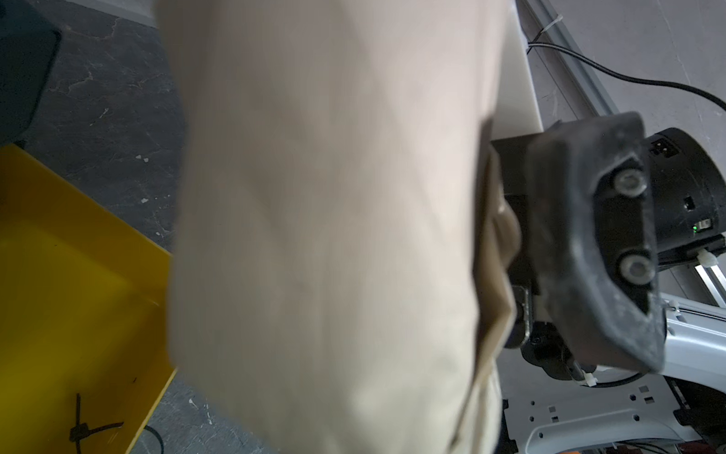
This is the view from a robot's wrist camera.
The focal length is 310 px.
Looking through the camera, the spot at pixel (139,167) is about 0.371 m away.
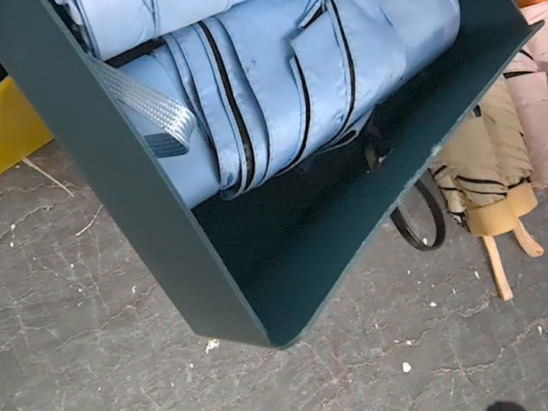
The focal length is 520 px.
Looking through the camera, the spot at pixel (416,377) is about 0.426 m away.
